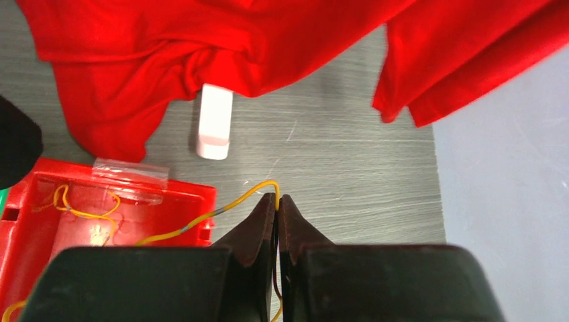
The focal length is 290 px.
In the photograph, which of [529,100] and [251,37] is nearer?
[251,37]

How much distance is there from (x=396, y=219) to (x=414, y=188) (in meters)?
0.055

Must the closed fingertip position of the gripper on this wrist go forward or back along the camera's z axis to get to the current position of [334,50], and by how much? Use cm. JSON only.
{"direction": "forward", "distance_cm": 5.8}

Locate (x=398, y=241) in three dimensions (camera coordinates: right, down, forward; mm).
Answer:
(155, 101, 381)

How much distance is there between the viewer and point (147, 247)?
34 millimetres

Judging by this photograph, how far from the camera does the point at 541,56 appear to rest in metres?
0.172

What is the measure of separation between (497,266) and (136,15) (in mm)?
513

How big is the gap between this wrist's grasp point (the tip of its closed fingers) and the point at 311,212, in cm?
19.1

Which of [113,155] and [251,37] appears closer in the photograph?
[113,155]

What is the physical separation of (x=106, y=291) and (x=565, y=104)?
44.5 centimetres

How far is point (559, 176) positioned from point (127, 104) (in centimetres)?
45.8

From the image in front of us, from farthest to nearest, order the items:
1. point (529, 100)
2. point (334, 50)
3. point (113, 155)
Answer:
1. point (529, 100)
2. point (113, 155)
3. point (334, 50)

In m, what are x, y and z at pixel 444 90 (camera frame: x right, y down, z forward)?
(0.124, -0.056, 0.218)

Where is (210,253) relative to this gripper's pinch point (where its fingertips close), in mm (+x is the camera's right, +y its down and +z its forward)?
(-6, -7, -112)

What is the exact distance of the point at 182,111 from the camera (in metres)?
0.287

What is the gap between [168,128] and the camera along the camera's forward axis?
0.918 feet

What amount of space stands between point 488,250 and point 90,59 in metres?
0.510

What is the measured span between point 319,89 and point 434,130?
0.205m

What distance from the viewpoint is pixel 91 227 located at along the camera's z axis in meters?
0.242

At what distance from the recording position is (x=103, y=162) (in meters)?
0.186

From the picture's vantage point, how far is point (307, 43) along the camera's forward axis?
0.755 ft

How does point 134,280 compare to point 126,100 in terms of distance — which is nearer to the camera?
point 134,280

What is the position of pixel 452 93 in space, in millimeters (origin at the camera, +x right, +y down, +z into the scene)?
(129, -53, 216)

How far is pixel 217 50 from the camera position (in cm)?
27.6

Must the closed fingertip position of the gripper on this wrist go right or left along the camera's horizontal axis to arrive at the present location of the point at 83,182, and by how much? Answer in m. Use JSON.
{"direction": "left", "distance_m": 0.126}

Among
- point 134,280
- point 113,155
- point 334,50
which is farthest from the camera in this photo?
point 113,155

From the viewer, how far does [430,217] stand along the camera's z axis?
0.410m
